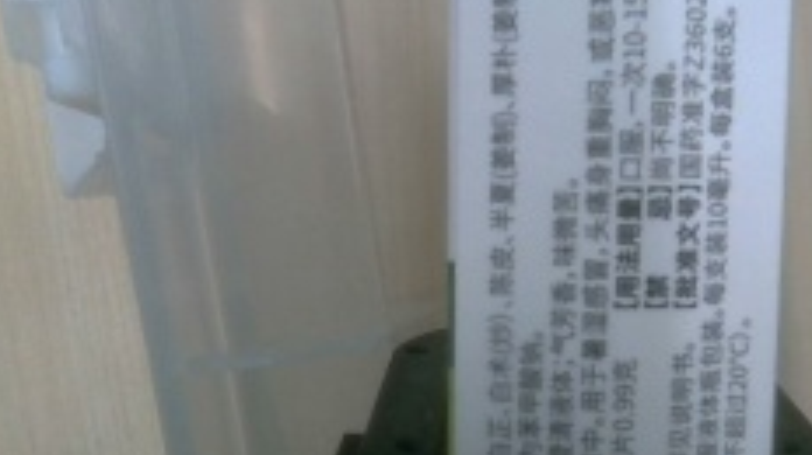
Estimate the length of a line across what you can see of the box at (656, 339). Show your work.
Actual size ≈ 3.0 cm
Endpoints: (451, 335), (773, 342)
Apparent size = √((773 - 451)² + (342 - 335)²) = 322 px
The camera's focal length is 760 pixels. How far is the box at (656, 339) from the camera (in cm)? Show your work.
Depth = focal length · actual size / apparent size = 760 · 3.0 / 322 = 7.1 cm
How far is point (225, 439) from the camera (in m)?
0.186
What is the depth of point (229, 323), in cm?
18.2
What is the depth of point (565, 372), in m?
0.070
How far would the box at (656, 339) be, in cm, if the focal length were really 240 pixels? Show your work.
Depth = focal length · actual size / apparent size = 240 · 3.0 / 322 = 2.2 cm
